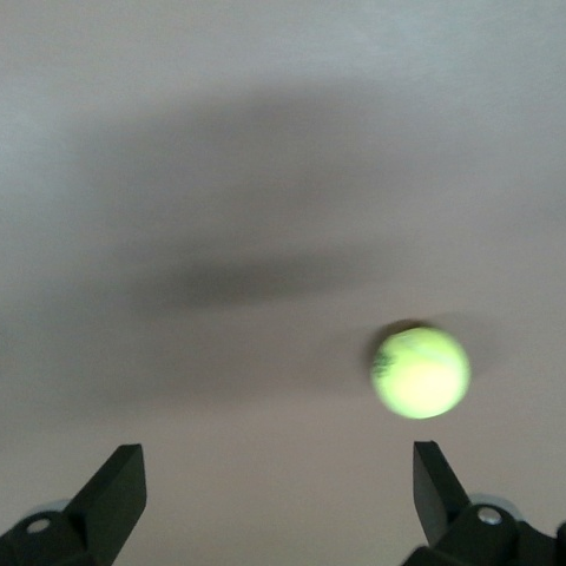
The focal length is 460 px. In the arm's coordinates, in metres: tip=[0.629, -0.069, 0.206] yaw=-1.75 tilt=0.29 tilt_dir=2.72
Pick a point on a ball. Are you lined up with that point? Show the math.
Ball: at (420, 364)
Where the gripper would land: (312, 256)
Gap right in the image ~ 0.081 m
Gap up in the image ~ -0.064 m
Image right, in the arm's axes = (cos(yaw), sin(yaw)) = (cos(-1.75), sin(-1.75)) = (-0.178, -0.984)
Image up, in the arm's axes = (-sin(yaw), cos(yaw)) = (0.984, -0.178)
Move = gap right * image right + gap up * image up = 0.081 * (-0.178, -0.984) + (-0.064) * (0.984, -0.178) = (-0.077, -0.068) m
New position = tip + move = (0.629, -0.069) + (-0.077, -0.068) = (0.552, -0.137) m
Length of the move = sqrt((-0.077)**2 + (-0.068)**2) = 0.103 m
Lined up (within 0.02 m)? 0.103 >= 0.02, so no
